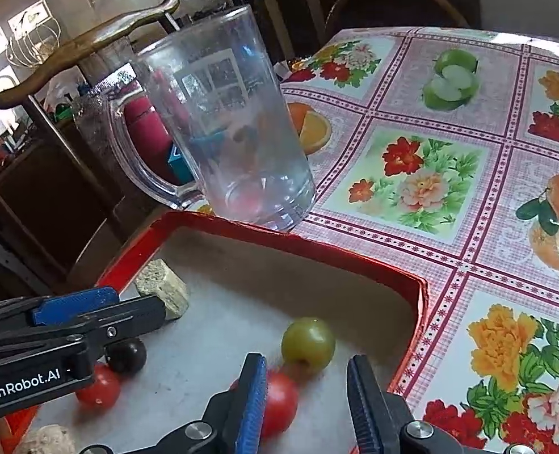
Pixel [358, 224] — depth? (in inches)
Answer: 9.0
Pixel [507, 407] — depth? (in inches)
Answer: 4.5
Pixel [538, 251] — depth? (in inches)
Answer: 6.4
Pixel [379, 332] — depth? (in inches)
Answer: 6.3
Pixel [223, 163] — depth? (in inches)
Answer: 8.9
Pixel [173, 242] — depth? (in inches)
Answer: 10.5
